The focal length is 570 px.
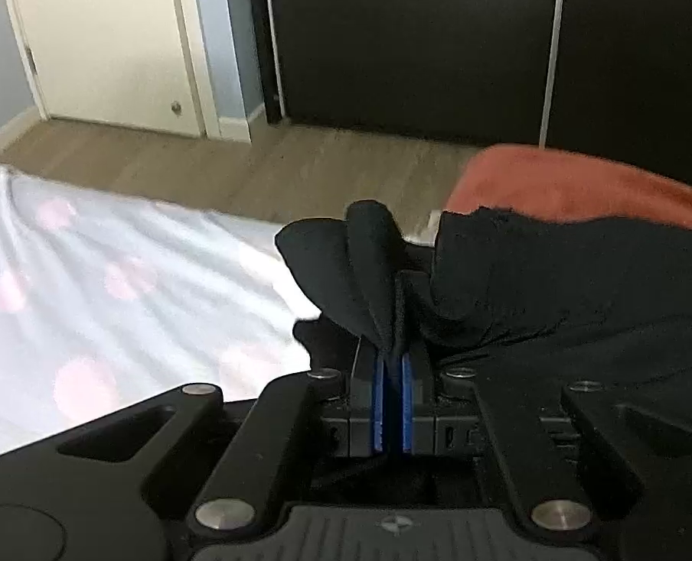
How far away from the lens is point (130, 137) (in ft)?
6.135

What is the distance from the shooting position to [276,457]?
77 mm

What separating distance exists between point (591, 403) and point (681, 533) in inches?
1.46

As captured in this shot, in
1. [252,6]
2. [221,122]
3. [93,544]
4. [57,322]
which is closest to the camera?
[93,544]

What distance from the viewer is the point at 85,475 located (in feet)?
0.222

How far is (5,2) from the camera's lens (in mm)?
1657

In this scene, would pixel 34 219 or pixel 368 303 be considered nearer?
pixel 368 303

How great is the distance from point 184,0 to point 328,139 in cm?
60.8

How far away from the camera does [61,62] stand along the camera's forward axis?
70.71 inches

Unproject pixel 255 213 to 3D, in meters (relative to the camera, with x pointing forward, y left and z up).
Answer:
(1.501, 0.242, 0.175)

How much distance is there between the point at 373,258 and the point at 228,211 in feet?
4.651

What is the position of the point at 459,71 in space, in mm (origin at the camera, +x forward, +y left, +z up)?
(1382, -290, 538)

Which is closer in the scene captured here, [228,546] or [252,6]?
[228,546]

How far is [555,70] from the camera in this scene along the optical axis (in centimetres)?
127.1

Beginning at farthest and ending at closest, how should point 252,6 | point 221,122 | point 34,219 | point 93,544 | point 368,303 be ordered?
point 221,122
point 252,6
point 34,219
point 368,303
point 93,544

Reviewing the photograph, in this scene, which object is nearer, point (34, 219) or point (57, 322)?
point (57, 322)

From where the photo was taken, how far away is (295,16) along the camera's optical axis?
1443 mm

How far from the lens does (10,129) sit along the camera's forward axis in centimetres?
191.8

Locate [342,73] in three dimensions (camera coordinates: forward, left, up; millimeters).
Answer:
(1525, 15, 577)

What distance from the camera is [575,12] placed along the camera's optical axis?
3.748ft

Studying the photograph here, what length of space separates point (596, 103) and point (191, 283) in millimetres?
1131

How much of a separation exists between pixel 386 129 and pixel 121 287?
1.165 meters

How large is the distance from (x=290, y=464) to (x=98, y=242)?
68.5 centimetres
